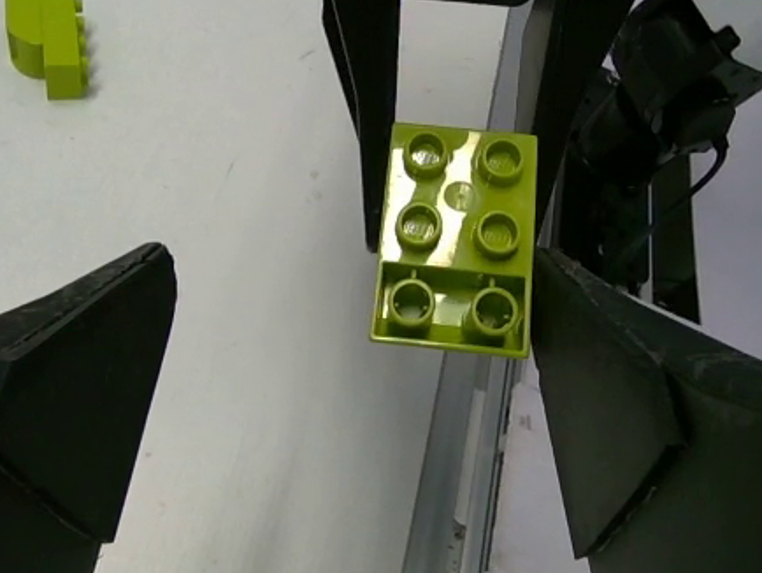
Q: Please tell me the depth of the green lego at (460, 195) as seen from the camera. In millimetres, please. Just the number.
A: 146
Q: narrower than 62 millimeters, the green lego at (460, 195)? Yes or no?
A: yes
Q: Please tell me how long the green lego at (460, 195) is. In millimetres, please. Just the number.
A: 47
